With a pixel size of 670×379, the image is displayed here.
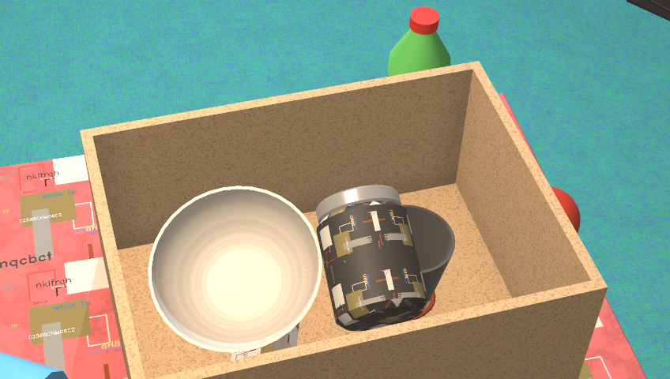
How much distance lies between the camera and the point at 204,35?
2.574m

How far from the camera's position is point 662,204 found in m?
2.266

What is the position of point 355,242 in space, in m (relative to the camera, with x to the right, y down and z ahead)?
(0.018, 0.044, 0.983)

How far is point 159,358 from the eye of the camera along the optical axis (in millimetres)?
1117

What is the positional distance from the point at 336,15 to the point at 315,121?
1.516 meters

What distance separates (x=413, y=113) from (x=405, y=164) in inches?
2.93

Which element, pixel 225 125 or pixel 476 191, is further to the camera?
pixel 476 191

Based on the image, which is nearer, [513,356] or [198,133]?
[513,356]

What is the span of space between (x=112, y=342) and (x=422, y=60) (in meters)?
0.422

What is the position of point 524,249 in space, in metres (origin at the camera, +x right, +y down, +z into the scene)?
(0.182, 0.058, 1.122)

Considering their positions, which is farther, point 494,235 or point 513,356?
point 494,235

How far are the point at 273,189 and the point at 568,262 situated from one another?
13.11 inches

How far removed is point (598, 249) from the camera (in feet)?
7.159

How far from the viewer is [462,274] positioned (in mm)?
1199

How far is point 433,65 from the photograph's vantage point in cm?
120.7

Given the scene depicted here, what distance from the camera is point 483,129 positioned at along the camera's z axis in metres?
1.170

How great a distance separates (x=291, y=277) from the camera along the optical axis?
1.064 meters
